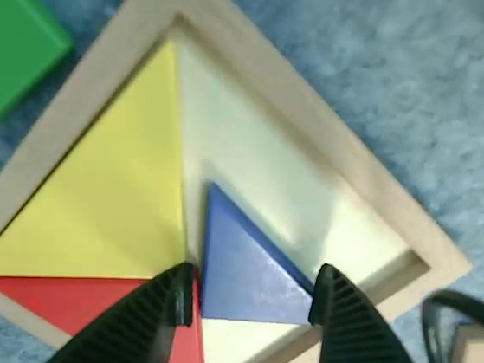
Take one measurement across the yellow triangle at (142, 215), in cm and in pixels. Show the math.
Actual span ≈ 4.3 cm
Endpoints: (69, 153), (185, 252)
Apparent span = sqrt((185 - 69)^2 + (252 - 153)^2) = 153 px
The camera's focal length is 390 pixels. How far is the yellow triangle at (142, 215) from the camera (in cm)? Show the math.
Distance from the camera = focal length * actual span / apparent span = 390 * 4.3 / 153 = 11.0 cm
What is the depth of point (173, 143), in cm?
10.3
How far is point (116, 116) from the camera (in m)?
0.100
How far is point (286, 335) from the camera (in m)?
0.141
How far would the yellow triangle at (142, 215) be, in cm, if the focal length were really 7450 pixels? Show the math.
Distance from the camera = focal length * actual span / apparent span = 7450 * 4.3 / 153 = 209.4 cm
